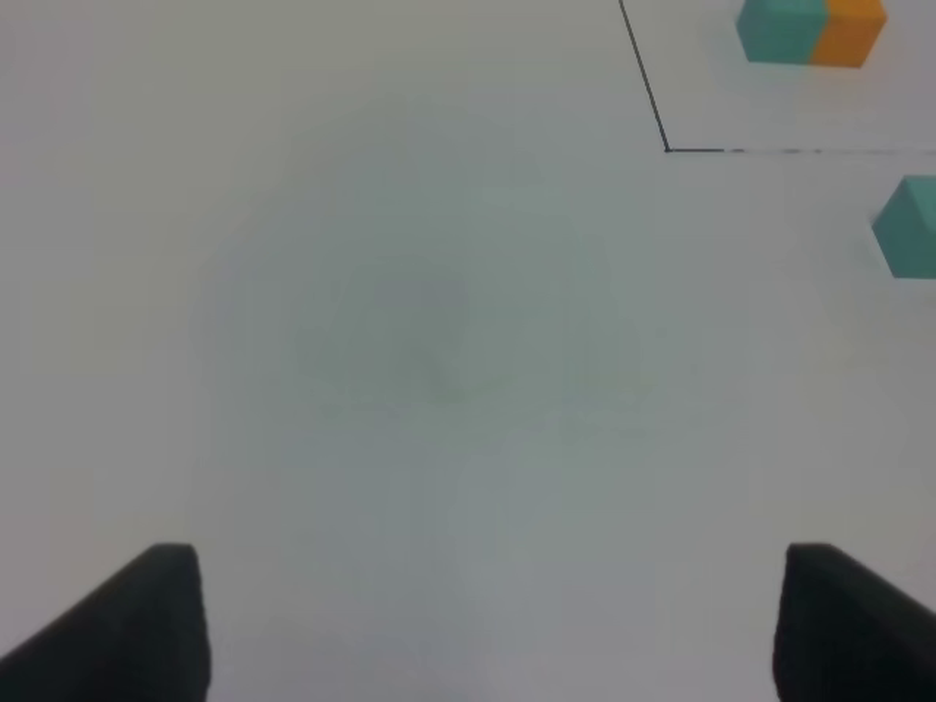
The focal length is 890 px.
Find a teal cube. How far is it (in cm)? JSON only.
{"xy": [910, 225], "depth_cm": 44.1}
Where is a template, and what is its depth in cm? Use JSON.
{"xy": [812, 29], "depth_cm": 53.0}
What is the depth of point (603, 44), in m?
0.55
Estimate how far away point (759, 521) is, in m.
0.37
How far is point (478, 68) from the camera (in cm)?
53.2
